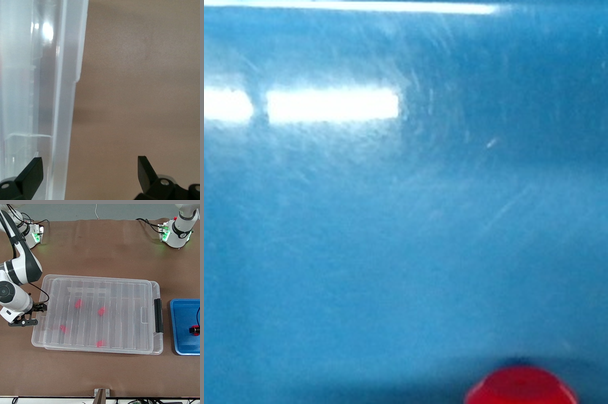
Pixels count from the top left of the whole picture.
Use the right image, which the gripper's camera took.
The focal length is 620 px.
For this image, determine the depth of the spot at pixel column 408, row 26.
5.7 inches, roughly.
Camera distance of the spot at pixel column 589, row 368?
Its depth is about 5.9 inches.
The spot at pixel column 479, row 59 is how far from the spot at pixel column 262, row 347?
Around 3.6 inches.
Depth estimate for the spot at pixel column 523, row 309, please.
It's 5.9 inches away.
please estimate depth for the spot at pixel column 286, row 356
6.6 inches or so.
